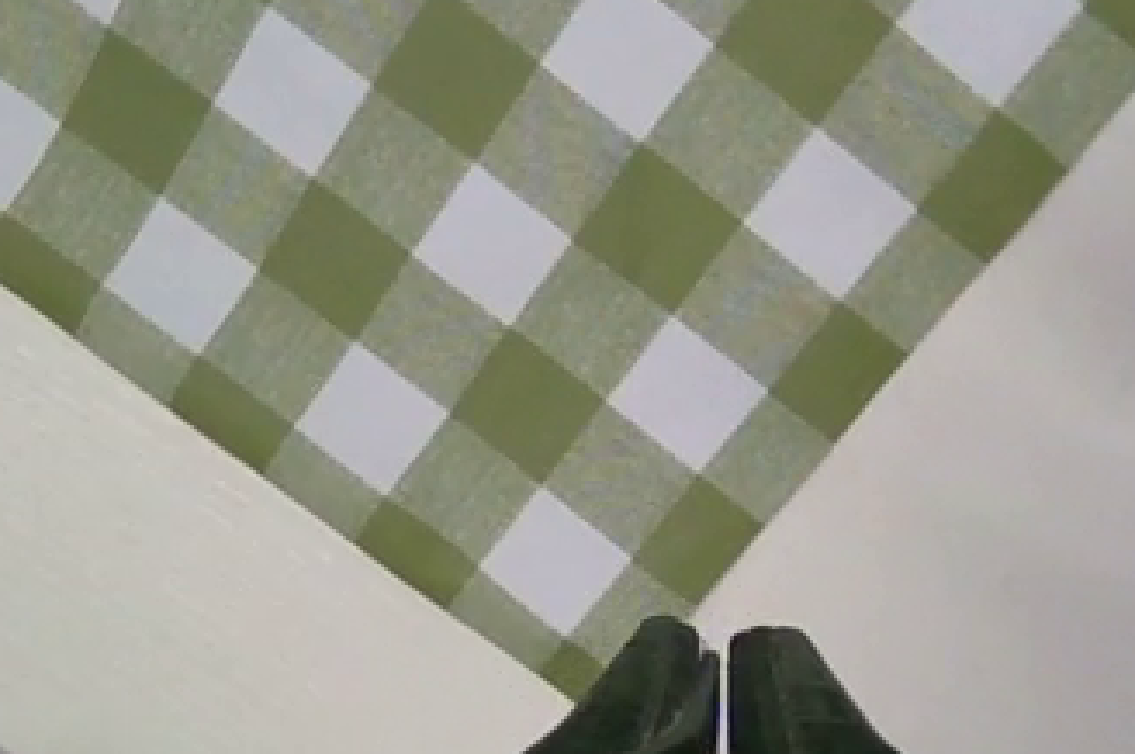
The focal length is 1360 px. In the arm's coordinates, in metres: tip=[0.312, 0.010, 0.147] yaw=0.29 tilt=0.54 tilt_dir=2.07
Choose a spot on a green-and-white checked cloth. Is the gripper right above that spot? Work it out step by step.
Green-and-white checked cloth: at (500, 67)
Going straight down, the gripper lands at: (805, 341)
Gap right in the picture ≈ -0.061 m
Gap up in the picture ≈ 0.053 m
Picture right, in the arm's axes = (cos(yaw), sin(yaw)) = (cos(0.29), sin(0.29)) = (0.958, 0.286)
Picture up, in the arm's axes = (-sin(yaw), cos(yaw)) = (-0.286, 0.958)
Move = gap right × picture right + gap up × picture up = -0.061 × (0.958, 0.286) + 0.053 × (-0.286, 0.958) = (-0.074, 0.033) m
Target = tip + move = (0.312, 0.010) + (-0.074, 0.033) = (0.238, 0.043) m
Distance to move = √((-0.074)² + 0.033²) = 0.081 m
Lined up (within 0.02 m)? 0.081 ≥ 0.02, so no
